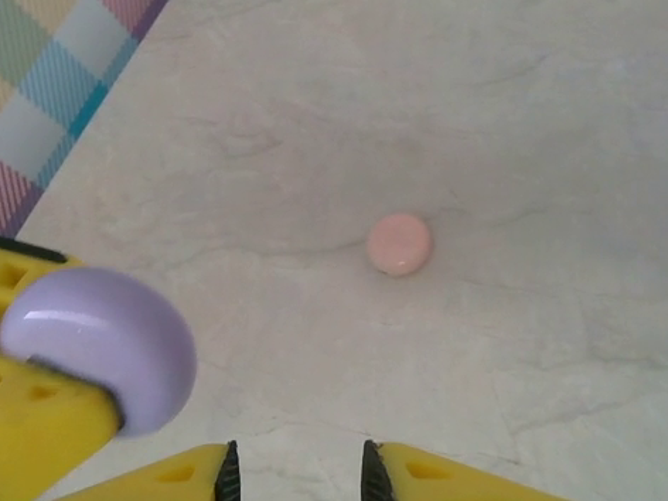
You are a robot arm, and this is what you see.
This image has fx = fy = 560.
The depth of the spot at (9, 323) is 5 inches.
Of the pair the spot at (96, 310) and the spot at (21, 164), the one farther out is the spot at (21, 164).
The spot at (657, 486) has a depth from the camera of 12 inches.
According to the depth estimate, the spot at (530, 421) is 14 inches from the camera.
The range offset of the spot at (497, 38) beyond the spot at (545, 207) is 3 inches.
